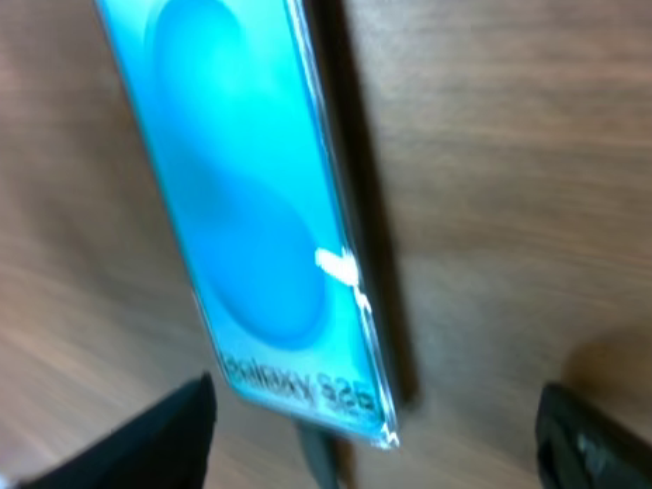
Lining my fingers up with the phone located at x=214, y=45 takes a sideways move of 3.7 centimeters left.
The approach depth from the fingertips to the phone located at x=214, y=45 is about 3.9 centimeters.
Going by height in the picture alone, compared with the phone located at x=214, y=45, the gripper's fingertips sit lower.
